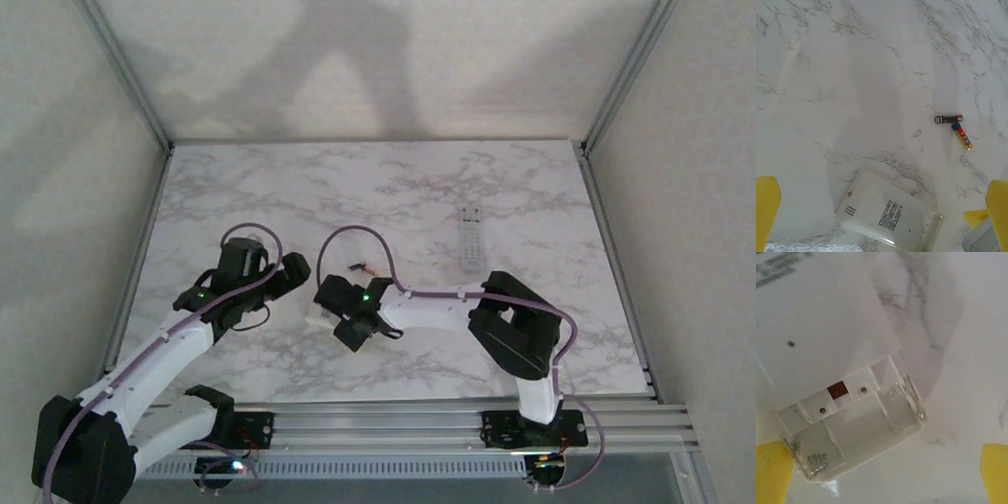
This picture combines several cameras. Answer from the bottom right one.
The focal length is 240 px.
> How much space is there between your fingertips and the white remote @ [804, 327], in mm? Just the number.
56
